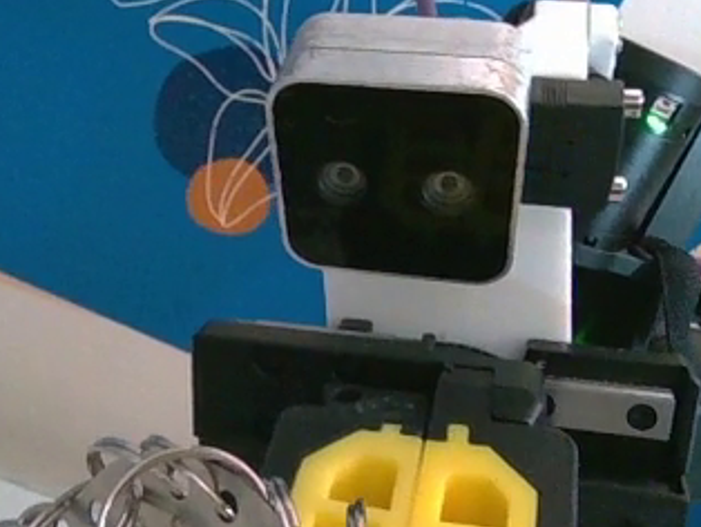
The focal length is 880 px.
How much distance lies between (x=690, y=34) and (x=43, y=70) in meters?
0.465

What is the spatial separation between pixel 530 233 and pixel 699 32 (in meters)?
0.541

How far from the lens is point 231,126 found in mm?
641

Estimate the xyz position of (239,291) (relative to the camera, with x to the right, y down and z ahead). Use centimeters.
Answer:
(-8.7, 2.2, 69.0)

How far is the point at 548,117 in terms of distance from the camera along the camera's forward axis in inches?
5.64

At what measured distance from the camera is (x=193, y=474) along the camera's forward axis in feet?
0.382

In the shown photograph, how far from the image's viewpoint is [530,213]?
161mm

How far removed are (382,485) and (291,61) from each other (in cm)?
7.1

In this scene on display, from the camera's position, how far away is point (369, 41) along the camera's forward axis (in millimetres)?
144

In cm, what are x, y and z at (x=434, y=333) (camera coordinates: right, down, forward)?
(1.7, 1.4, 18.2)

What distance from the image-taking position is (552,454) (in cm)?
14.4

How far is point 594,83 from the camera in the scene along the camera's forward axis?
0.145 metres

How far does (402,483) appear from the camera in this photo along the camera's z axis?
140 millimetres

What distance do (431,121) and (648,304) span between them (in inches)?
5.88

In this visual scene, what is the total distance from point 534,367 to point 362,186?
49 millimetres

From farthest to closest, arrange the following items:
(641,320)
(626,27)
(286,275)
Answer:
(286,275) > (626,27) > (641,320)

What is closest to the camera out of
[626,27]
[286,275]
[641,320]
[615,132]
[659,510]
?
[615,132]

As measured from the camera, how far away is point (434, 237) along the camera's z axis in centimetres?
15.5

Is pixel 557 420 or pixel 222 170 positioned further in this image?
pixel 222 170

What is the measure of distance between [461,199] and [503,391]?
35mm

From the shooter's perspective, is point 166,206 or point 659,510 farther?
point 166,206

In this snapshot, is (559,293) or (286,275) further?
(286,275)

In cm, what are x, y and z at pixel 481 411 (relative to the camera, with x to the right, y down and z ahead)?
(2.2, 2.6, 15.2)
